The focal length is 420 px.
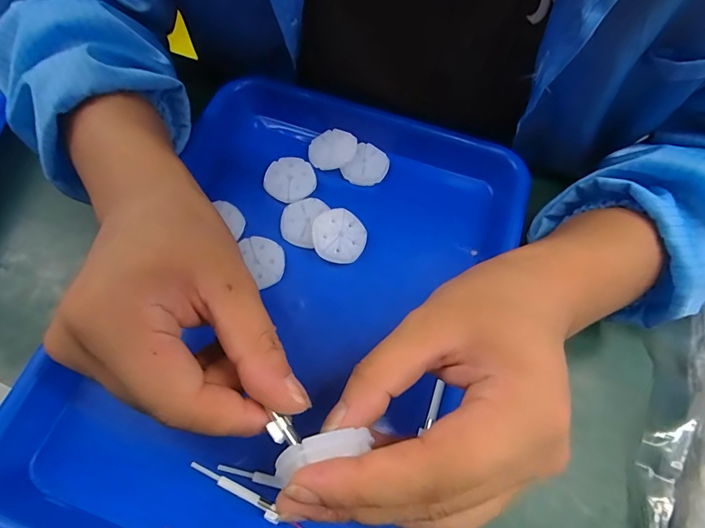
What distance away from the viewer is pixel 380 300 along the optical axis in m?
0.30

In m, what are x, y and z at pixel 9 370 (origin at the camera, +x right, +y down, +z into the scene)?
(-0.215, 0.067, 0.259)

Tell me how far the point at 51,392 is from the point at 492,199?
315 millimetres

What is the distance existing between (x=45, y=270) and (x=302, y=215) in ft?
0.60

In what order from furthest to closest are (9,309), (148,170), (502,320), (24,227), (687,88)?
1. (24,227)
2. (9,309)
3. (687,88)
4. (148,170)
5. (502,320)

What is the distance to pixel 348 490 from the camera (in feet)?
0.45

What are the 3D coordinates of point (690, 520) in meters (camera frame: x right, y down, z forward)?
(0.178, 0.135, 0.225)

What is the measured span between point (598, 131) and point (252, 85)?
0.26 meters

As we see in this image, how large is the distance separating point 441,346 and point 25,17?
0.30 meters

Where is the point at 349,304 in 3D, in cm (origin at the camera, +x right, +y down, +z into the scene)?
(-0.2, 2.9, 30.2)

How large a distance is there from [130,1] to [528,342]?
1.035 feet

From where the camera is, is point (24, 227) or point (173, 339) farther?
point (24, 227)

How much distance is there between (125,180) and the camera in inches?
8.42

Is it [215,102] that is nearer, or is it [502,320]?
[502,320]

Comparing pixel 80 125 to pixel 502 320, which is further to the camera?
pixel 80 125

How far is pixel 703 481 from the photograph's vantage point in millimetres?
232

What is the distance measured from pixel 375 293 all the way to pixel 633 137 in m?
0.20

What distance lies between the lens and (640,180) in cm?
24.4

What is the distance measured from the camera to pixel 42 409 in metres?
0.23

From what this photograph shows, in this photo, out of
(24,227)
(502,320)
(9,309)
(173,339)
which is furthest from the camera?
(24,227)

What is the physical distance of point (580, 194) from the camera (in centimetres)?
26.3

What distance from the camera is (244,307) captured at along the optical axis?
6.92 inches

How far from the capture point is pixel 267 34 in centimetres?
33.0
